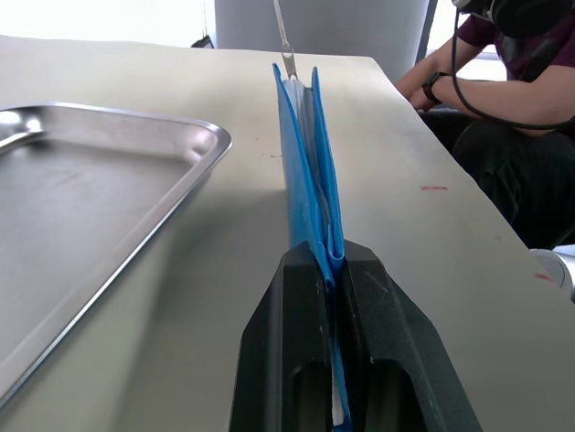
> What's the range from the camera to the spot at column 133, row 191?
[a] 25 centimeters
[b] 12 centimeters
[a]
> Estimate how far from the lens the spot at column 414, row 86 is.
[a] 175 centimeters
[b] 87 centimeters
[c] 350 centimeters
[b]
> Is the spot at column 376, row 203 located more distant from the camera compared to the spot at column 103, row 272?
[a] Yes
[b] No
[a]
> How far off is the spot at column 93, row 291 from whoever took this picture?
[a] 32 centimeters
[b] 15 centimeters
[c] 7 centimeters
[b]
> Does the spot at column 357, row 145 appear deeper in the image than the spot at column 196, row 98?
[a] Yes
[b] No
[b]
